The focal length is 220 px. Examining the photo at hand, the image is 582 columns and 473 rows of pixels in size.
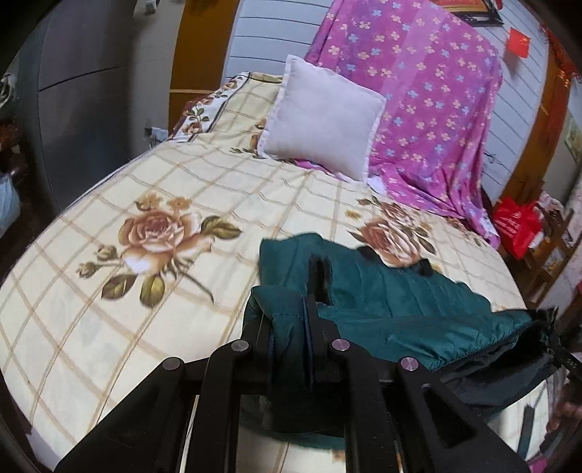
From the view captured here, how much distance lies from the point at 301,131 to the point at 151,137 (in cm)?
116.0

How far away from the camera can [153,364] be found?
205 millimetres

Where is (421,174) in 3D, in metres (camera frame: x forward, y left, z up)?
(0.864, -0.591, 0.318)

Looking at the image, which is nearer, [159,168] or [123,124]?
[159,168]

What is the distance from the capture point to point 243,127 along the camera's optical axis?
0.75 m

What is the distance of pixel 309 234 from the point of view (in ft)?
1.23

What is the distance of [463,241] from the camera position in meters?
0.64

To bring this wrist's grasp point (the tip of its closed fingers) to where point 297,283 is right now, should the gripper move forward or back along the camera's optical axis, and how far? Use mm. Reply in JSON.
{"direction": "forward", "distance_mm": 151}

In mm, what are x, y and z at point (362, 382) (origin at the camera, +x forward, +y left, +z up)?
(58, -22, -43)

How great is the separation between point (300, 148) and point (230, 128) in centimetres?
29.8

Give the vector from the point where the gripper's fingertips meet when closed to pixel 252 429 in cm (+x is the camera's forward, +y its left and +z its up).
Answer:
(4.0, 4.0, -15.7)

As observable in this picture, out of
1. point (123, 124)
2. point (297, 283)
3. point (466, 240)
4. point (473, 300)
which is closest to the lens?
point (297, 283)

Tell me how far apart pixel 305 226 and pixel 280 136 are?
396 mm

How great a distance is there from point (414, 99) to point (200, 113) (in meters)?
0.88

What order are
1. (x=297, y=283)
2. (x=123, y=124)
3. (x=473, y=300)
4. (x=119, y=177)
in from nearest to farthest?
(x=297, y=283) < (x=473, y=300) < (x=119, y=177) < (x=123, y=124)

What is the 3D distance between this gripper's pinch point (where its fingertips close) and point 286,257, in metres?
0.18

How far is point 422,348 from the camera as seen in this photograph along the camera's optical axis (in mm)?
146

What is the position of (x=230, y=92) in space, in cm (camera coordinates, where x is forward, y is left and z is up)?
(74.6, 25.2, 62.6)

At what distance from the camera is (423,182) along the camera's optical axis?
2.837ft

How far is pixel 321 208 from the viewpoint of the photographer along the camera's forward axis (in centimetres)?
53.4

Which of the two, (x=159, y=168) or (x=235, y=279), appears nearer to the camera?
(x=235, y=279)

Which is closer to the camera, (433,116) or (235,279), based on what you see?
(235,279)

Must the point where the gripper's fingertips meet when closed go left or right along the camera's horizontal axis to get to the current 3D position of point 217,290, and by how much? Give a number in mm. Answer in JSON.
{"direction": "left", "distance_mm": 107}

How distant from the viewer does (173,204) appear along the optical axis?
0.42 m

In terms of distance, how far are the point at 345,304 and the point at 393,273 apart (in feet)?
0.37

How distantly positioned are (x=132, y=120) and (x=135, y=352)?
63.24 inches

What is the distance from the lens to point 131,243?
32.4 cm
